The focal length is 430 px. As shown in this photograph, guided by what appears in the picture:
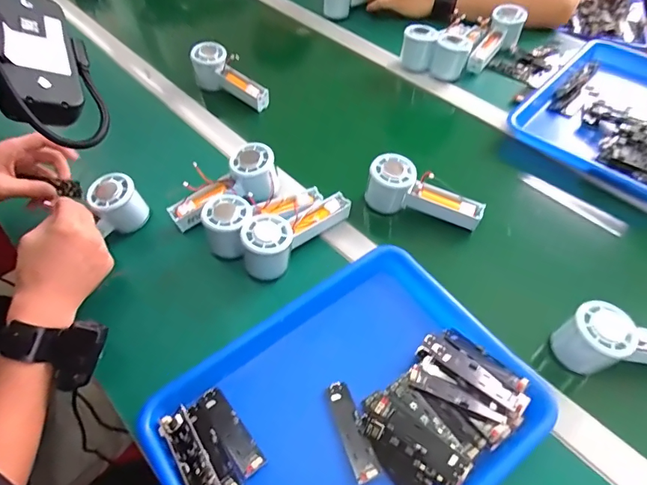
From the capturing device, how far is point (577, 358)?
0.45m

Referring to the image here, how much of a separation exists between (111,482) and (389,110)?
1.06 meters

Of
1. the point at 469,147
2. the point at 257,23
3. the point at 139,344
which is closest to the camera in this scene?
the point at 139,344

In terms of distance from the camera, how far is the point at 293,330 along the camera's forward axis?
47.2 cm

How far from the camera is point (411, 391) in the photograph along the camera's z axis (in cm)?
41.6

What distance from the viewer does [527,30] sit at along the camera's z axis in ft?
2.97

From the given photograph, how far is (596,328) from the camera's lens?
41.5cm

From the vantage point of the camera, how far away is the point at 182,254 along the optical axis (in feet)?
1.80

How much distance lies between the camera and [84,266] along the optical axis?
1.507 ft

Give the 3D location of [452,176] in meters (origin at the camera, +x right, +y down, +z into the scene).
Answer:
(0.378, -0.194, 1.262)

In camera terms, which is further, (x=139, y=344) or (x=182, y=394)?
(x=139, y=344)

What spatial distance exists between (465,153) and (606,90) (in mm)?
518

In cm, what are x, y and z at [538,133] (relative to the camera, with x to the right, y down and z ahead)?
(33.7, -17.1, 67.5)

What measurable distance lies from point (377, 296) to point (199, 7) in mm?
1420

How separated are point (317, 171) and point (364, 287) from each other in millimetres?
592

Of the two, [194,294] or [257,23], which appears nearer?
[194,294]

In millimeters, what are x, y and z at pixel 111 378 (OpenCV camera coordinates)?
(-228, 146, 464)

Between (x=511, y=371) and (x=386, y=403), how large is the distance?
0.13m

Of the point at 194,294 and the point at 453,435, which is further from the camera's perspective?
the point at 194,294

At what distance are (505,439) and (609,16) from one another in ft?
5.43

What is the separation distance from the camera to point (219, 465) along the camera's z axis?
0.40 meters

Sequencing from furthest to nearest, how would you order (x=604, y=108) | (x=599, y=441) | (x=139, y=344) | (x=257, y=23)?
(x=257, y=23), (x=604, y=108), (x=139, y=344), (x=599, y=441)

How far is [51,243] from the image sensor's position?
1.449ft
